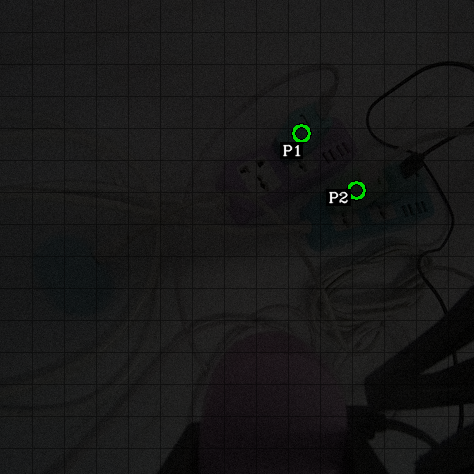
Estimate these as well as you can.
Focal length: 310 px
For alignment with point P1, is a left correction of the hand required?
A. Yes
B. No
B. No
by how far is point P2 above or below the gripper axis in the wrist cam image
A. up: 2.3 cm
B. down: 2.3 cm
A. up: 2.3 cm
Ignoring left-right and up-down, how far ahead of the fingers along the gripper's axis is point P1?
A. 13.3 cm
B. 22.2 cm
B. 22.2 cm
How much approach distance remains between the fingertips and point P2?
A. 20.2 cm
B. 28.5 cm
A. 20.2 cm
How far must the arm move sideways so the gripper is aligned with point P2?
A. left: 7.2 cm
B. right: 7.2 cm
B. right: 7.2 cm
